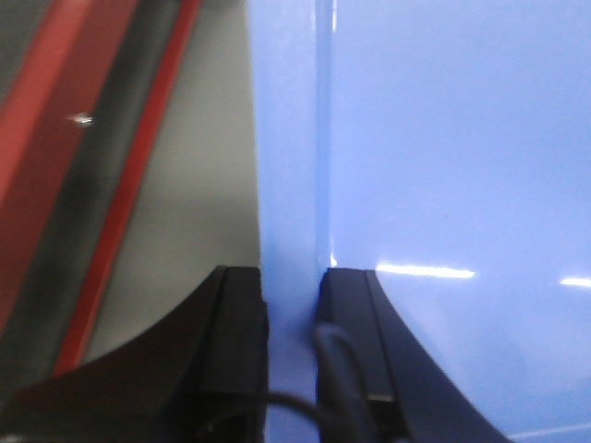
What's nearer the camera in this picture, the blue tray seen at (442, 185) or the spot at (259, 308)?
spot at (259, 308)
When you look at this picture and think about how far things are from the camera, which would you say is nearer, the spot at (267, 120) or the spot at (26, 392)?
spot at (26, 392)
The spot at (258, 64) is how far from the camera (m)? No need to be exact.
0.10
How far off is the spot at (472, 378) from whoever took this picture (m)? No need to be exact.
0.15
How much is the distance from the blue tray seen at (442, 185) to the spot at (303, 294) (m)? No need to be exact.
0.06
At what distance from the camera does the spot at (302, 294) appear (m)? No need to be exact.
0.11
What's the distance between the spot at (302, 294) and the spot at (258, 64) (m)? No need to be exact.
0.05
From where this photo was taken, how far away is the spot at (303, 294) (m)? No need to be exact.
0.11
